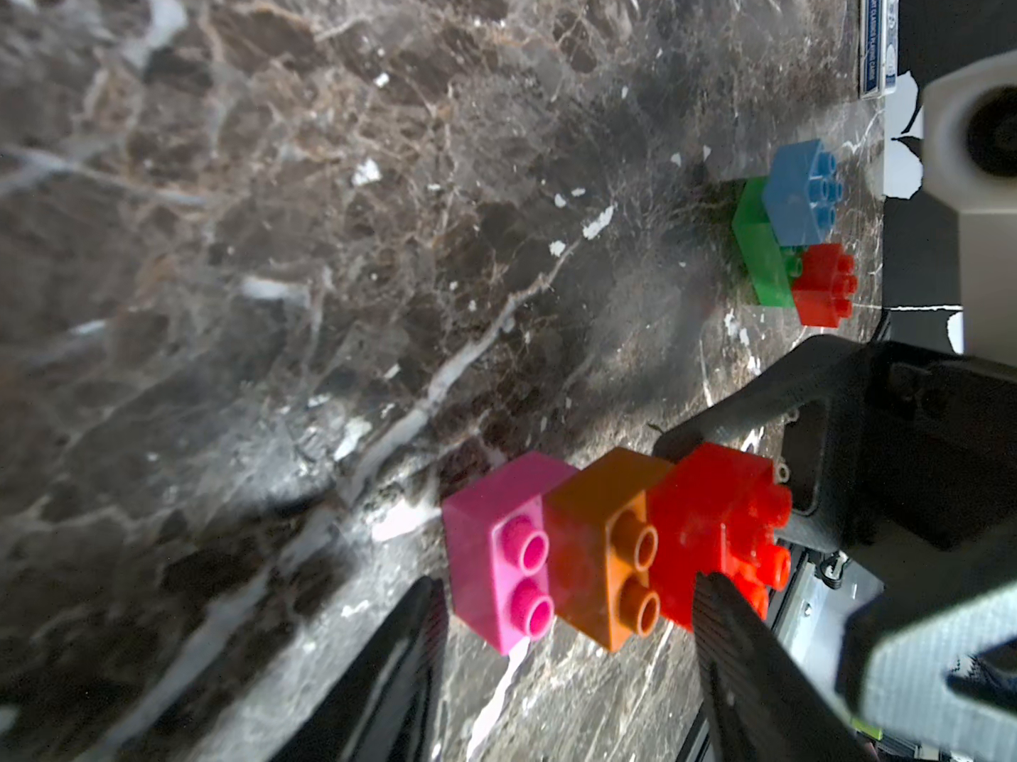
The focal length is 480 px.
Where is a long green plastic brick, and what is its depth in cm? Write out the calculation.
Position in the image: (760, 250)
Opposite edges: (746, 181), (791, 303)
Size in pixels = √((791 - 746)² + (303 - 181)²) = 130 px
Real size ≈ 6.8 cm
Distance from the camera = focal length · real size / size in pixels = 480 · 6.8 / 130 = 25.1 cm
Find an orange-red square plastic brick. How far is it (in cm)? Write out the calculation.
Position in the image: (712, 523)
Opposite edges: (658, 537), (773, 534)
Size in pixels = √((773 - 658)² + (537 - 534)²) = 115 px
Real size ≈ 2.5 cm
Distance from the camera = focal length · real size / size in pixels = 480 · 2.5 / 115 = 10.4 cm
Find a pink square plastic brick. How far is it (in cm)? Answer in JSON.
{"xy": [494, 559], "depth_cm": 10.8}
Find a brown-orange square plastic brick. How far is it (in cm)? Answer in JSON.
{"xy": [598, 547], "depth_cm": 10.3}
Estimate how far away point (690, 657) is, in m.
0.239
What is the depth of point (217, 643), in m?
0.084
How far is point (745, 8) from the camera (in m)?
0.238
